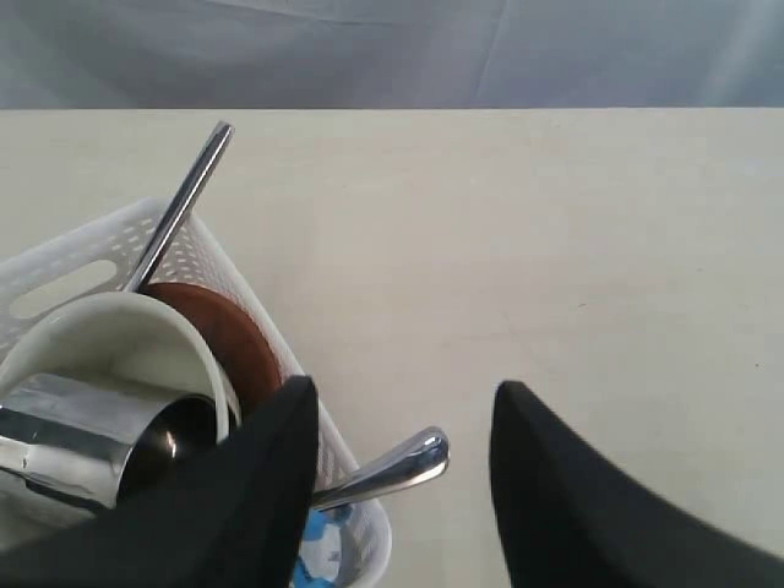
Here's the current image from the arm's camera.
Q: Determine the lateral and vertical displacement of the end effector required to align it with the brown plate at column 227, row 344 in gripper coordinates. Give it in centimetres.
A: 7.9 to the left; 6.3 down
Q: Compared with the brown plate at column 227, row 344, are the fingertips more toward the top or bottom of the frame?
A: Bottom.
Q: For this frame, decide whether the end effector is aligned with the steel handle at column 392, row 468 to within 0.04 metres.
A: No.
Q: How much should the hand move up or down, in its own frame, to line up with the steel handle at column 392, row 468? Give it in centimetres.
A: 7.0 down
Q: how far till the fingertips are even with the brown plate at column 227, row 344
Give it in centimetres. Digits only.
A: 16.2
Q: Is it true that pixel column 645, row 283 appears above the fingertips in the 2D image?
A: Yes.
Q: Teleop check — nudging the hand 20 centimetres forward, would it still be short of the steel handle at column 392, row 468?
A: No.
